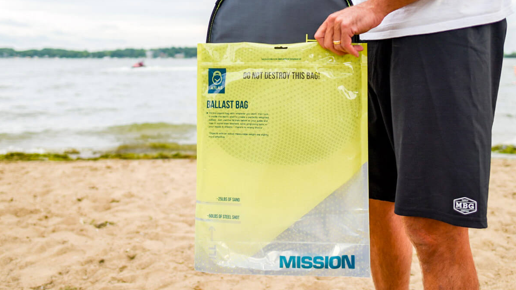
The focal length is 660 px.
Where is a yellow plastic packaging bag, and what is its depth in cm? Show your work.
Pixel: (281, 160)
Edges: (274, 46), (288, 273)
Size in pixels = sqrt((288 - 274)^2 + (273 - 46)^2) = 227 px
True size: about 47.7 cm
Distance from the camera = focal length * true size / size in pixels = 660 * 47.7 / 227 = 138.7 cm
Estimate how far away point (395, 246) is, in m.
1.572
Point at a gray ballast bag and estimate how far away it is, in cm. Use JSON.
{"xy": [274, 8], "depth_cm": 147.1}
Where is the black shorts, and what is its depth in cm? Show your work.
Pixel: (435, 122)
Edges: (428, 216), (442, 32)
Size in pixels = sqrt((442 - 428)^2 + (216 - 32)^2) = 185 px
True size: about 36.6 cm
Distance from the camera = focal length * true size / size in pixels = 660 * 36.6 / 185 = 130.6 cm
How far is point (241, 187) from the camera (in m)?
1.386
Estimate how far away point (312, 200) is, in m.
1.379
